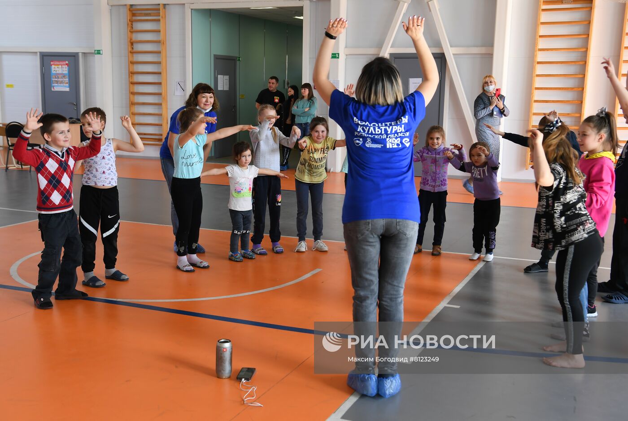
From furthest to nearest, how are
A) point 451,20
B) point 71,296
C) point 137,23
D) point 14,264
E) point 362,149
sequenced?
point 137,23
point 451,20
point 14,264
point 71,296
point 362,149

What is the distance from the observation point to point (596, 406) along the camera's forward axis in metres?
3.03

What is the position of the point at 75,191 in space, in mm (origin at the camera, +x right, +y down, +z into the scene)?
(-3792, -296, 9430)

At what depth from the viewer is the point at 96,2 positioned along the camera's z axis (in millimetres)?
13680

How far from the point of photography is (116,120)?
14523 mm

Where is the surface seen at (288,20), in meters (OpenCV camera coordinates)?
(-0.73, -5.40, 16.81)

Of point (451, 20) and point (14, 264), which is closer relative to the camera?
point (14, 264)

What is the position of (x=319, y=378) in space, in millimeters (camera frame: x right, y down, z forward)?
(31, 939, 3312)

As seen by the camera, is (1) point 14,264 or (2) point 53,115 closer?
(2) point 53,115

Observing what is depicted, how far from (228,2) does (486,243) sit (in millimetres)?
9303

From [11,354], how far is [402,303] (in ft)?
7.69

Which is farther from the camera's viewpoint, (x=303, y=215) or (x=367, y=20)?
(x=367, y=20)

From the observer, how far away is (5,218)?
743 centimetres

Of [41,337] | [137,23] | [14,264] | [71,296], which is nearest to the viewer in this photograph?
[41,337]

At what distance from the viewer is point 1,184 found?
10.0 m

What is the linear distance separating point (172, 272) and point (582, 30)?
8.76 metres

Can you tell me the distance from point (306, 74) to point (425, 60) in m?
9.84

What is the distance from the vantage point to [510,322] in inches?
166

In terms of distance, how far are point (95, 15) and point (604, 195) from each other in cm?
1280

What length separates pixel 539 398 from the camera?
3.10m

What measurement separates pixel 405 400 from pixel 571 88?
9.21 m

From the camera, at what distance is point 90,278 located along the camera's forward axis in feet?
16.1

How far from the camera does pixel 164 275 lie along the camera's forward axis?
5.22 metres
